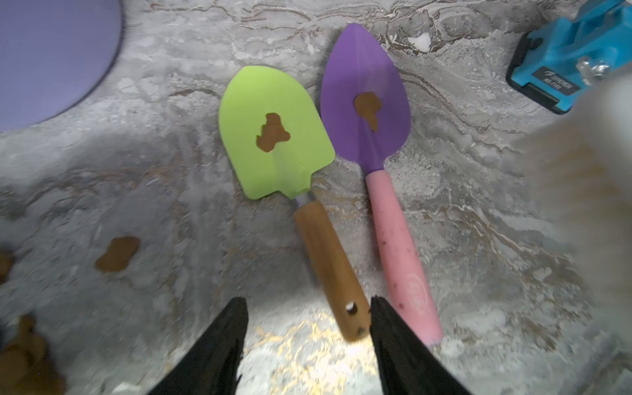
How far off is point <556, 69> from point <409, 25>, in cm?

12.2 centimeters

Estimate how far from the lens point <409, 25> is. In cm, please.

20.5 centimeters

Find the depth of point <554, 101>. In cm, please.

19.4 centimeters

